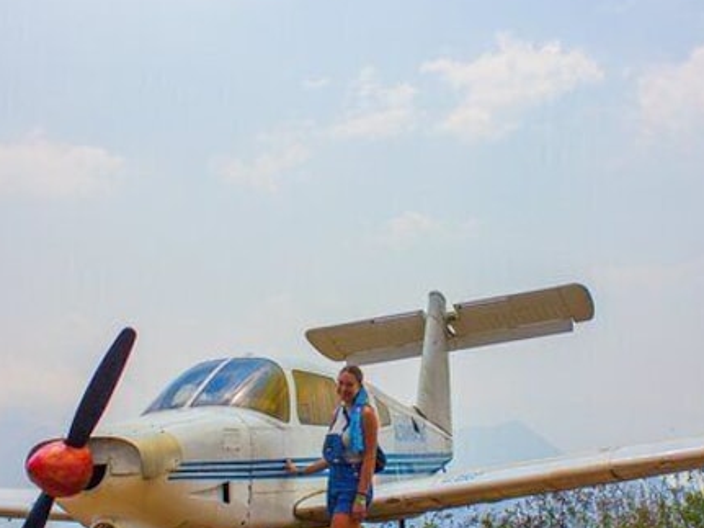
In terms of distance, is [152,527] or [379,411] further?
[379,411]

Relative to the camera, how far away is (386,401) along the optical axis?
1113 cm

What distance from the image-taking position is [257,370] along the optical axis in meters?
9.12

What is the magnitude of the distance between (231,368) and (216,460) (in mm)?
1180

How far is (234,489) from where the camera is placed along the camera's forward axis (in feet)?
27.1

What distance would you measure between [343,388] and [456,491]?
5.60 ft

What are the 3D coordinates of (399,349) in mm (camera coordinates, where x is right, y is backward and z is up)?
(680, -13703, -1231)

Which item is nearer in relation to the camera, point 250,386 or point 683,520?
point 250,386

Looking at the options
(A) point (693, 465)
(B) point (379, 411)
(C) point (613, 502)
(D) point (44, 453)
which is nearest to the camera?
(D) point (44, 453)

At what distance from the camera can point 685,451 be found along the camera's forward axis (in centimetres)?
791

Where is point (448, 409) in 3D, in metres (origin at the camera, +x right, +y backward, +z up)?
(1.34, -13.25, -2.04)

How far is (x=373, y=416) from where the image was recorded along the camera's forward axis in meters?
7.74

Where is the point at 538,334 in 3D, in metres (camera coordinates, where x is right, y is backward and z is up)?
(2.45, -12.51, -0.93)

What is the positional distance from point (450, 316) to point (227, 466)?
18.0 feet

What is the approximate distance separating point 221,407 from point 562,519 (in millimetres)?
6490

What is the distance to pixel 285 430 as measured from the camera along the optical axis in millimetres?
9046

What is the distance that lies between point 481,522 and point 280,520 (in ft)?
19.3

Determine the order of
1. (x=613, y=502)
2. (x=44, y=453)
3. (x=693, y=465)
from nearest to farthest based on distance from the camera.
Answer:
(x=44, y=453) → (x=693, y=465) → (x=613, y=502)

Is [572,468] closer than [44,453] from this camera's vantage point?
No

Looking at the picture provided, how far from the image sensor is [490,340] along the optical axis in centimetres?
1296

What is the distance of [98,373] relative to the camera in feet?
23.6

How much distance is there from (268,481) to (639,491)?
648cm

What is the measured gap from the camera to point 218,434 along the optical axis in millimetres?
8202
